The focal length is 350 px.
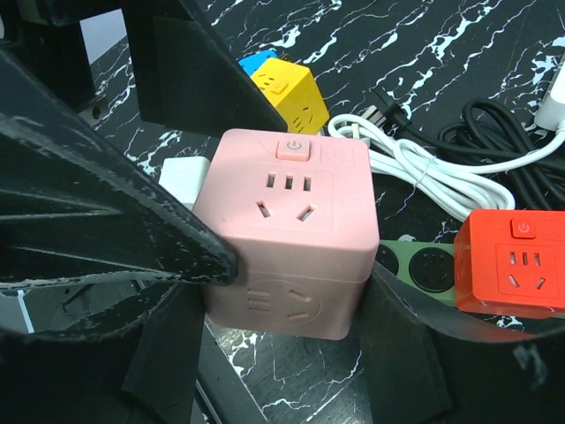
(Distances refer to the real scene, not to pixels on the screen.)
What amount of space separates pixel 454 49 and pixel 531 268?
11.13 inches

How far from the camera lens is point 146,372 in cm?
8.0

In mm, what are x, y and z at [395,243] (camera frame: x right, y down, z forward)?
(92, 23, 290)

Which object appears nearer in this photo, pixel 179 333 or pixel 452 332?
pixel 452 332

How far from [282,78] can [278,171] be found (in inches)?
8.32

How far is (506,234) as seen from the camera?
21.3 centimetres

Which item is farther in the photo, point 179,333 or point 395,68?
point 395,68

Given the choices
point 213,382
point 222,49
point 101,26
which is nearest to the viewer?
point 222,49

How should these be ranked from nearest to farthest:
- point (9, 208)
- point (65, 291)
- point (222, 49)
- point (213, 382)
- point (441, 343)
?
point (441, 343), point (9, 208), point (222, 49), point (213, 382), point (65, 291)

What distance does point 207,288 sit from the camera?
0.120m

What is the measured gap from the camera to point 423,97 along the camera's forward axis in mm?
368

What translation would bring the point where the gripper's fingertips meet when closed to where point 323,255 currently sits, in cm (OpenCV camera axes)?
(1.3, -0.8, -4.7)

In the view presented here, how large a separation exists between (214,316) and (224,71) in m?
0.104

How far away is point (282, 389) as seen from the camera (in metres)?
0.297

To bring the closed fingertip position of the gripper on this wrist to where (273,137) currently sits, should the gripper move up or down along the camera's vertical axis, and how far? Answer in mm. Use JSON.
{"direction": "up", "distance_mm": 50}

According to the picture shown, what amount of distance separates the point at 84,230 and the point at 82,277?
1.5cm

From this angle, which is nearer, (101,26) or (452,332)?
(452,332)

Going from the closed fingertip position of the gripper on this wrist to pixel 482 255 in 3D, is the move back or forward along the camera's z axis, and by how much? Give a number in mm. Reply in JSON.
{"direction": "forward", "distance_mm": 63}

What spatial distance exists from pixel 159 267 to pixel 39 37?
0.328ft

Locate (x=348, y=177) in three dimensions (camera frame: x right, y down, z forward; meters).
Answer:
(0.022, -0.013, 0.121)

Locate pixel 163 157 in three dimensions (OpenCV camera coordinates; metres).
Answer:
(-0.153, -0.073, 0.431)

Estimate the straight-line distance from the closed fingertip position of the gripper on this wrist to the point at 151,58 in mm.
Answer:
108

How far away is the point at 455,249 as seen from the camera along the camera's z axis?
26.5 centimetres

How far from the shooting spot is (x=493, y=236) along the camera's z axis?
0.704 feet

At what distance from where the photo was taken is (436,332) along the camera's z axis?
2.65 inches

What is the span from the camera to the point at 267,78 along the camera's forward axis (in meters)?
0.315
